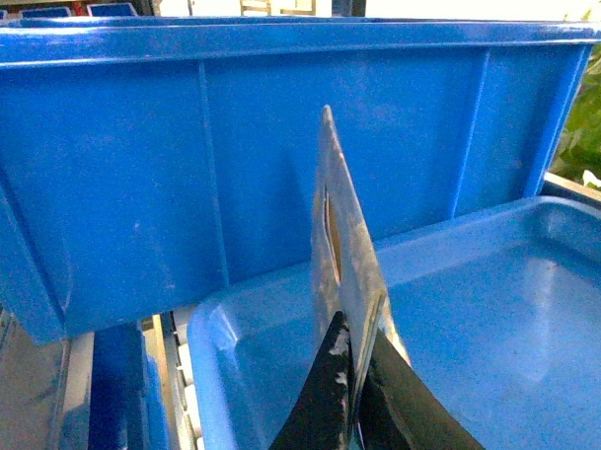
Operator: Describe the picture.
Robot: Dark gripper jaws hold a thin, pale object upright in front of large blue containers, with some green leaves at the right edge.
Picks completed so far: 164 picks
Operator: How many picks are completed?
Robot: 164 picks
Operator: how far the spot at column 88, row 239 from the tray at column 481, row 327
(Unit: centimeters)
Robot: 26.2
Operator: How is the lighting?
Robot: Bright, like daylight
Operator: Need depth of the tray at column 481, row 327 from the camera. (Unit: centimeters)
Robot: 27.6
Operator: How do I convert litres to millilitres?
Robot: Multiply the number of litres by 1,000.
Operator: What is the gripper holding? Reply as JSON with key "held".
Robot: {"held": "a thin, pale grey object seen edge-on"}
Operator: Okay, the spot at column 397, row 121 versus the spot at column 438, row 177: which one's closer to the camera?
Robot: spot at column 397, row 121
